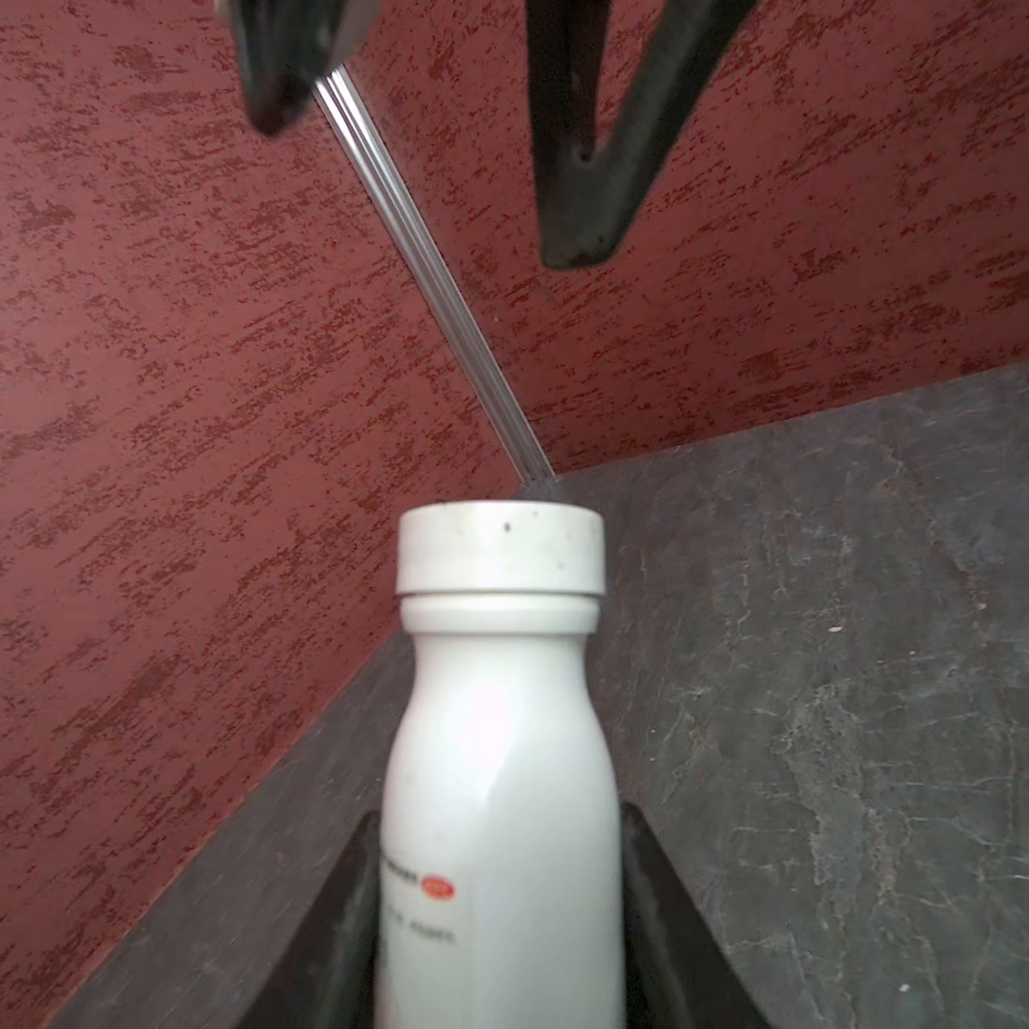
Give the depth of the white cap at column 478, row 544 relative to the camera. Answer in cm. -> 7.8 cm
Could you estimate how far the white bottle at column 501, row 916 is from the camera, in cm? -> 6.9 cm
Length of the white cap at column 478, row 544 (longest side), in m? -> 0.030 m
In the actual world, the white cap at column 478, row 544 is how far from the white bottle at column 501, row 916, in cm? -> 4.2 cm
